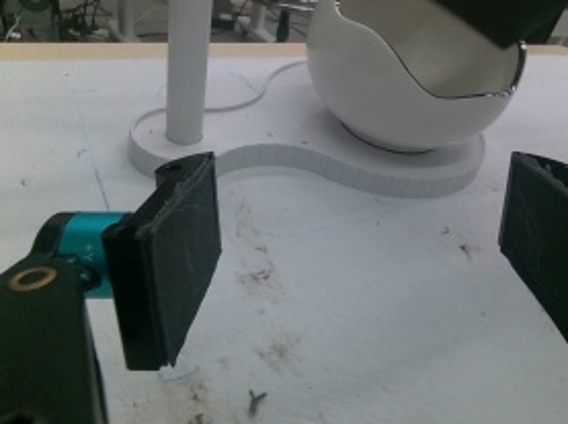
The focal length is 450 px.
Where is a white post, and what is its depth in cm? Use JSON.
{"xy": [185, 64], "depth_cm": 22.3}
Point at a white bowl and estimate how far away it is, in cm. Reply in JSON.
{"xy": [456, 78], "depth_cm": 32.2}
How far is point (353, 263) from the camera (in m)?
0.224
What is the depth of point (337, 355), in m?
0.182
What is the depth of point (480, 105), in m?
0.250
